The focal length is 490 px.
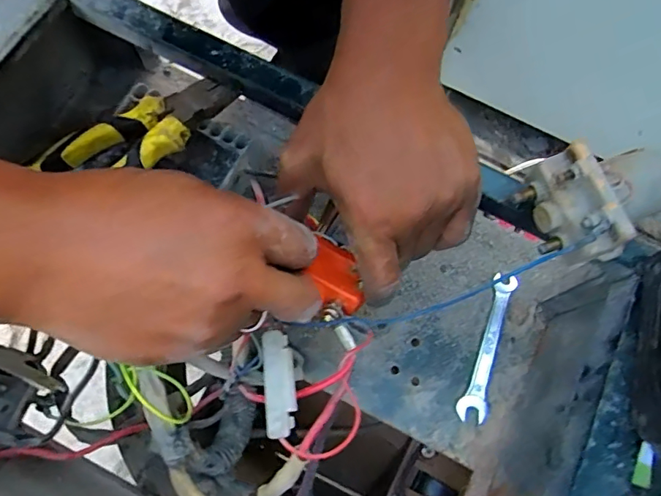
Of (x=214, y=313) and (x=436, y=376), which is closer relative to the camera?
(x=214, y=313)

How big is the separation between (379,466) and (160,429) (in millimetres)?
325

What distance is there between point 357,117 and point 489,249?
0.208m

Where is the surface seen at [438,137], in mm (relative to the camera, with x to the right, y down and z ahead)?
(56, -57, 252)

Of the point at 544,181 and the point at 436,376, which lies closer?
the point at 544,181

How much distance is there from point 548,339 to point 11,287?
13.54 inches

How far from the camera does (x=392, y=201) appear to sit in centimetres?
24.9

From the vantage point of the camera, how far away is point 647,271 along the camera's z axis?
0.857ft

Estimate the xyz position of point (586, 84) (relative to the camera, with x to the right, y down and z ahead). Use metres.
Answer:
(0.587, -0.375, 1.088)

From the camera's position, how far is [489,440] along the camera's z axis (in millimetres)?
366

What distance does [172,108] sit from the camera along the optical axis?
1.185ft

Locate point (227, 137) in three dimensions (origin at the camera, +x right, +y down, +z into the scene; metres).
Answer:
(-0.080, -0.086, 0.391)

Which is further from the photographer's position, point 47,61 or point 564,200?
point 47,61

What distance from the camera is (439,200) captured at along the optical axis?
0.842 ft

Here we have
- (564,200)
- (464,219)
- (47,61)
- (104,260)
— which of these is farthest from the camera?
(47,61)

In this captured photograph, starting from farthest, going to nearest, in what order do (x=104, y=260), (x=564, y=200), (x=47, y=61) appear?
(x=47, y=61) → (x=564, y=200) → (x=104, y=260)

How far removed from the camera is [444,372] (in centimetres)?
38.0

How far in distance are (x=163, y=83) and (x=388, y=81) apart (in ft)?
0.934

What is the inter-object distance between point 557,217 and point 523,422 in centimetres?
18.3

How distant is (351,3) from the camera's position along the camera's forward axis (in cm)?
25.3

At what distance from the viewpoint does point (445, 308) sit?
0.397 meters

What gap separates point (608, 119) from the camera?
1016 millimetres

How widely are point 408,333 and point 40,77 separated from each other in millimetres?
365
